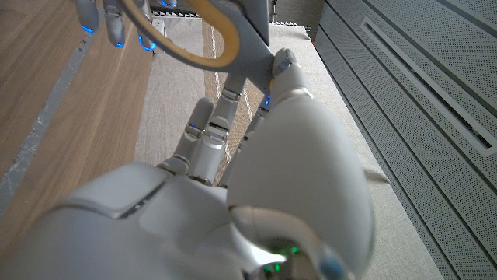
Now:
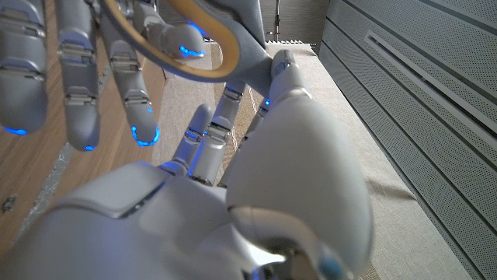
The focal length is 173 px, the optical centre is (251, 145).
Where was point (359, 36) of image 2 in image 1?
[355, 21]
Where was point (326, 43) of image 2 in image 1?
[323, 28]
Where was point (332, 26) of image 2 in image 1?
[330, 9]
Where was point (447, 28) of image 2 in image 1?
[440, 20]
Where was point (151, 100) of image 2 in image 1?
[139, 74]
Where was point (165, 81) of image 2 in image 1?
[153, 56]
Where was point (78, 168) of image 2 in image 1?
[59, 133]
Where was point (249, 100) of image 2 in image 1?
hidden
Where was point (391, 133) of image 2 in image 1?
[378, 123]
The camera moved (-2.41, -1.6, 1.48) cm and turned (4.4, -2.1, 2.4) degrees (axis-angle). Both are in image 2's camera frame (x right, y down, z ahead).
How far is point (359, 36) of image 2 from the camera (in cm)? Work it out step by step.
In image 1: (355, 21)
Lens distortion: small, but non-square pixels can throw off triangulation
Estimated depth ≈ 150.0 cm
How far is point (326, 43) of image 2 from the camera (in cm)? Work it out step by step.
In image 1: (323, 28)
Lens distortion: small, but non-square pixels can throw off triangulation
Estimated depth ≈ 189.4 cm
